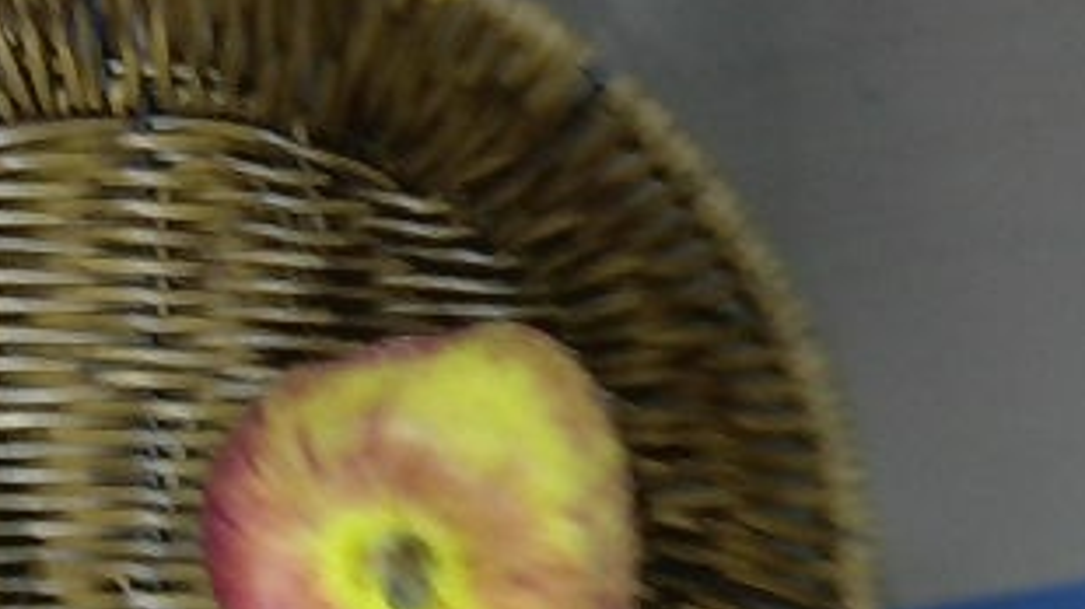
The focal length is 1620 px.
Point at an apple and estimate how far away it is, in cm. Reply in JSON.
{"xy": [418, 509], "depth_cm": 23.5}
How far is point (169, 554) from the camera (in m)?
0.301
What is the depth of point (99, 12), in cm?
27.3
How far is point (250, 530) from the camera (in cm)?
24.0
